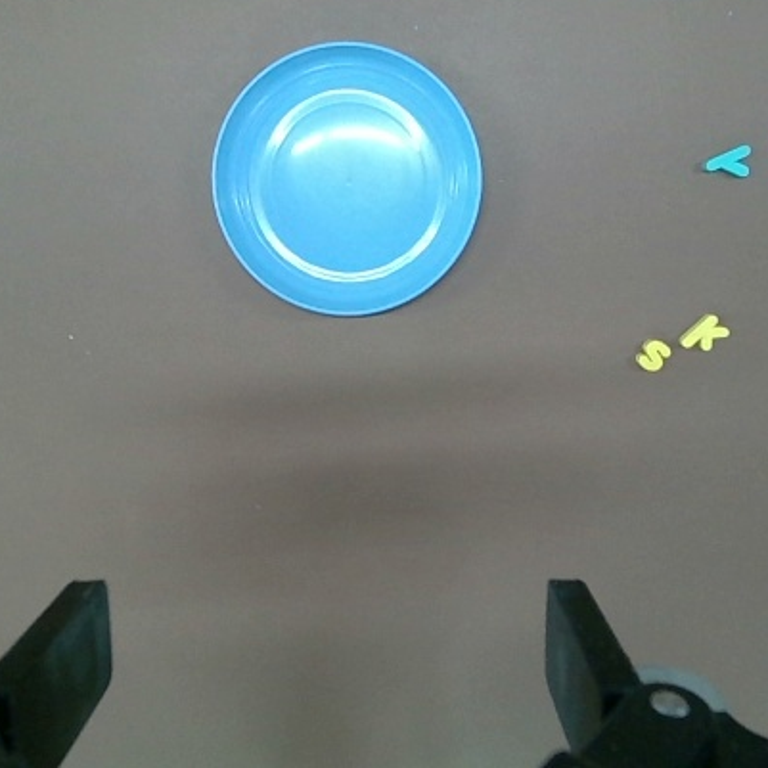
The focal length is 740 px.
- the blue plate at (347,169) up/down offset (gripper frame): 0.14 meters up.
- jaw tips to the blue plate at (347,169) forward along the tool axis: 0.41 meters.
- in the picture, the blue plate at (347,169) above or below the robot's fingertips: Above.
